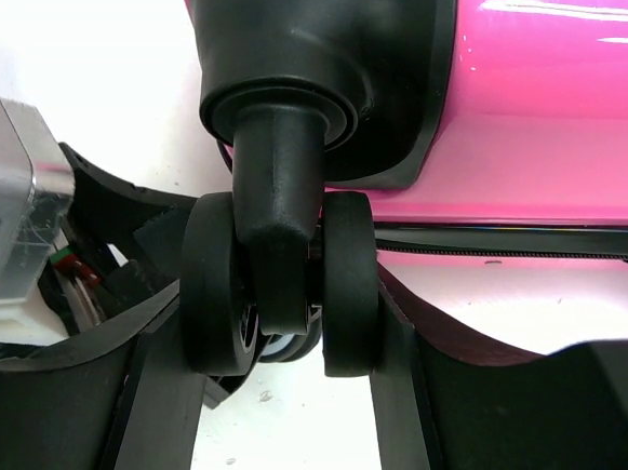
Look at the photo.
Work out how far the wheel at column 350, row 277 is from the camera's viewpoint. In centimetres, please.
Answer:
10.2 centimetres
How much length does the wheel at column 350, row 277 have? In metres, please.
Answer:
0.047 metres
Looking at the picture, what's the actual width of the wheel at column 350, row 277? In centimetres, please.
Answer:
1.3 centimetres
